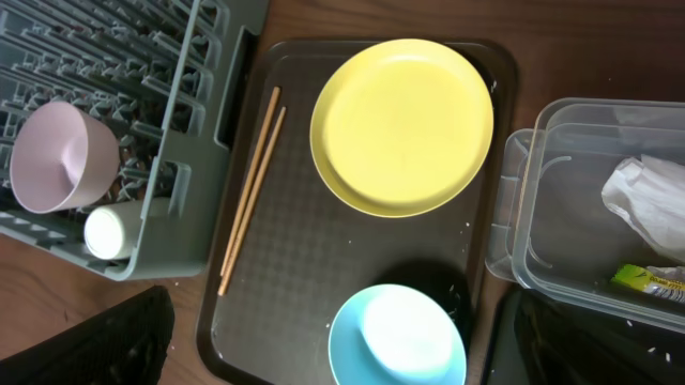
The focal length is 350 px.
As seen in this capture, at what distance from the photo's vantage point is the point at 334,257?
1.237ft

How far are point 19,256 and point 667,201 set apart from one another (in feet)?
2.786

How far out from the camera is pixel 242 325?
1.338 ft

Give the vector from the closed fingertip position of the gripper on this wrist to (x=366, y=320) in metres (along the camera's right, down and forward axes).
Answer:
(0.027, 0.095, 0.254)

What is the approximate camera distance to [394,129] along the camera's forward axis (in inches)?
14.47

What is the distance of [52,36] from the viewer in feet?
1.878

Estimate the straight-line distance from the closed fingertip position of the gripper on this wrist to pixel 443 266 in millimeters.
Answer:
264

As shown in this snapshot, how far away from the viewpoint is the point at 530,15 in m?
0.339

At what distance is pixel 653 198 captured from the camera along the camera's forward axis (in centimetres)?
26.9

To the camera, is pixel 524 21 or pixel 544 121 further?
pixel 524 21

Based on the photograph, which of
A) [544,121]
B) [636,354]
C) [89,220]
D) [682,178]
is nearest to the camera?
[636,354]

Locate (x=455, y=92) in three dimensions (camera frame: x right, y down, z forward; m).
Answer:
(0.117, -0.099, 0.349)

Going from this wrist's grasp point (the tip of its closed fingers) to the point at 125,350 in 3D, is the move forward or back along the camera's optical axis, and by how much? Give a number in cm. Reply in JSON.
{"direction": "back", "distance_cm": 1.8}

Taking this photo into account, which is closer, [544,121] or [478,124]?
[544,121]

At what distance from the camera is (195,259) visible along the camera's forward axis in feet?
1.385

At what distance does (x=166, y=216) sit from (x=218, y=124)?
0.123m

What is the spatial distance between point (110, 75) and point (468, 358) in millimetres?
603

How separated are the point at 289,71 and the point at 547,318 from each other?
40.4 centimetres

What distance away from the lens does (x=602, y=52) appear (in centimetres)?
31.3

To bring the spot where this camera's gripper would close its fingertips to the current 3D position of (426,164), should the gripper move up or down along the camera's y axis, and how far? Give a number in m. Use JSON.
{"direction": "up", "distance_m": 0.062}

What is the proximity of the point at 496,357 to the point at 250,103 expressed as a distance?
1.260 ft

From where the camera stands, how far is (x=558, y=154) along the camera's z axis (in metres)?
0.310

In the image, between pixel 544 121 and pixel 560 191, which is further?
pixel 560 191

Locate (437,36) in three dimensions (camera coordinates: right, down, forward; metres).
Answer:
(0.104, -0.165, 0.370)

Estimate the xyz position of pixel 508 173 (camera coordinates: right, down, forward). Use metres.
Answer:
(0.159, -0.016, 0.324)

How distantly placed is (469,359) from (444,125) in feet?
0.733

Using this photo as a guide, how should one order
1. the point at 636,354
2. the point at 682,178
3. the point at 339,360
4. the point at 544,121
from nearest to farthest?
1. the point at 636,354
2. the point at 544,121
3. the point at 682,178
4. the point at 339,360
